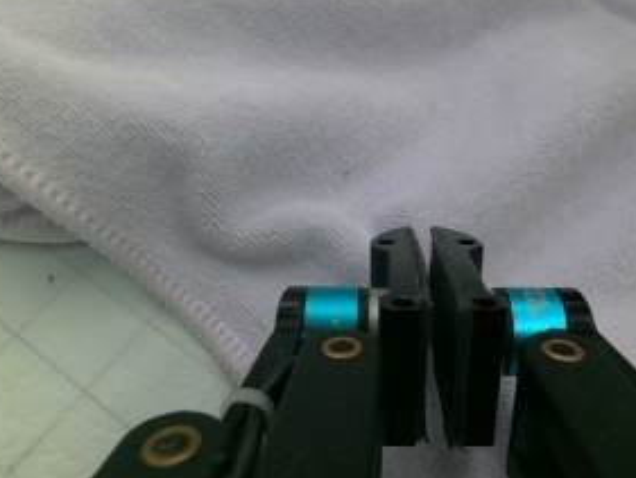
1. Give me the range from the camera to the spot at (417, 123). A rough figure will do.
roughly 14 cm
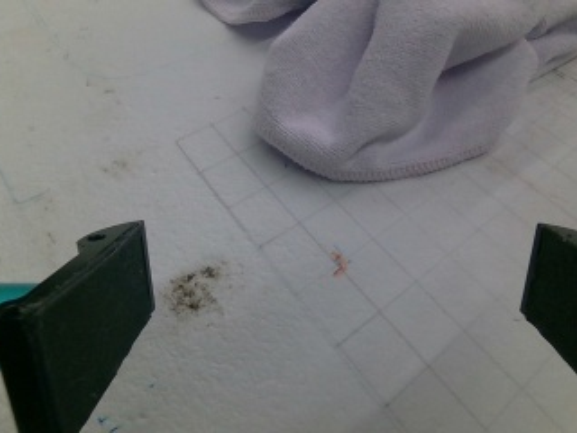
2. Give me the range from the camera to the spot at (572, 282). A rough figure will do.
roughly 8 cm
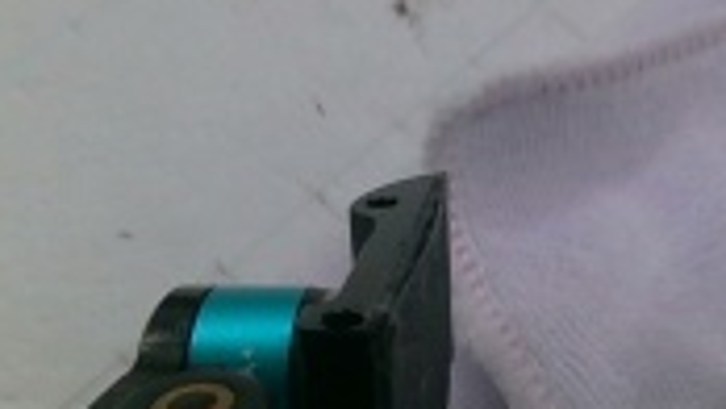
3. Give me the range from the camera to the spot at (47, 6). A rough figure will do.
roughly 18 cm
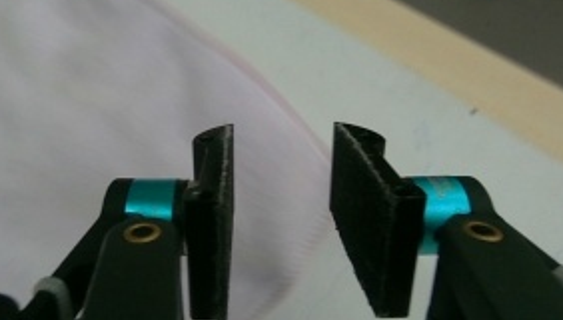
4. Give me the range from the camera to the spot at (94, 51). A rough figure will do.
roughly 27 cm
